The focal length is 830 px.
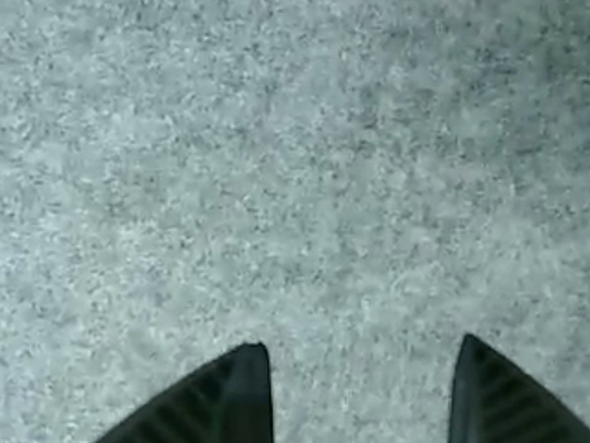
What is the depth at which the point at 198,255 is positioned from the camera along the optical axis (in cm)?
23.4

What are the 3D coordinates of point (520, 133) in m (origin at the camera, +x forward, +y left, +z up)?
(0.219, -0.060, 0.023)

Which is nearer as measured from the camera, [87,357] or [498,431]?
[498,431]

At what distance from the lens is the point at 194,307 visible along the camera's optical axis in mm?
237

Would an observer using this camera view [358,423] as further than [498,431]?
Yes

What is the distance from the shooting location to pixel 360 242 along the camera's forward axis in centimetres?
22.9

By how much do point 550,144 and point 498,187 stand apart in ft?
0.057

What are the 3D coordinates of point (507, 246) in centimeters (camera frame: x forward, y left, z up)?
(22.5, -5.8, -0.7)

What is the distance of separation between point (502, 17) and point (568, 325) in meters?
0.086

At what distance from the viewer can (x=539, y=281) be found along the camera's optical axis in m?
0.226

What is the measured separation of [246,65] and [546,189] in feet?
0.286

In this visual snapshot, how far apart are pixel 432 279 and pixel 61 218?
0.105 metres

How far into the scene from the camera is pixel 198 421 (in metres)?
0.112

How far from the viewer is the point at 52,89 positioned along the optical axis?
0.229 m

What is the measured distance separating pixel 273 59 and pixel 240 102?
0.047 ft

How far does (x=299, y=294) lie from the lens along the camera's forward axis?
0.233m

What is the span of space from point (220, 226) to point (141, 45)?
53 millimetres

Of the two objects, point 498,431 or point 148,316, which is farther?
point 148,316

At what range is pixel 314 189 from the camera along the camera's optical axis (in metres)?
0.227

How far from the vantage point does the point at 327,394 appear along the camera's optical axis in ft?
0.780

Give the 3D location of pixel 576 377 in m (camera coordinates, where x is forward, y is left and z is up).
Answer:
(0.230, -0.079, -0.044)
